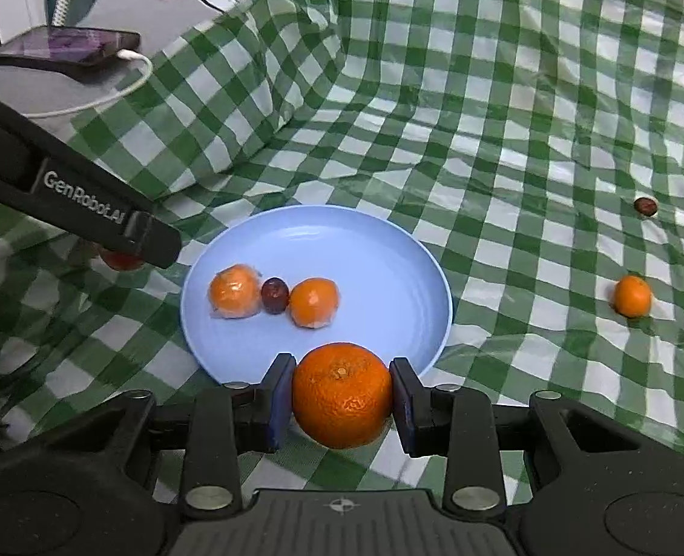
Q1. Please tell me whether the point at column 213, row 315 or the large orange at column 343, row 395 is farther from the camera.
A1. point at column 213, row 315

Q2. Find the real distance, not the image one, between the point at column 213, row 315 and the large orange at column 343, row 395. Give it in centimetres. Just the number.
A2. 23.1

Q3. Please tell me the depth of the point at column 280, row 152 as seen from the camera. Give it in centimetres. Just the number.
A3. 49.8

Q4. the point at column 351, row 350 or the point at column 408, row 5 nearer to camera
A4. point at column 351, row 350

